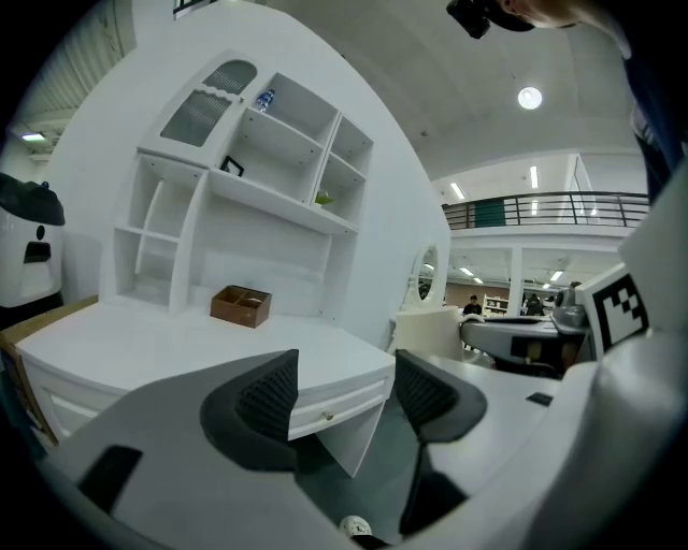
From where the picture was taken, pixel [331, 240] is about 99cm away.
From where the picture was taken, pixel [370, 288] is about 121cm away.
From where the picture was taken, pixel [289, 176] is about 79cm away.
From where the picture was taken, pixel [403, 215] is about 141cm away.
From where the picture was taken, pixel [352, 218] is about 85cm away.
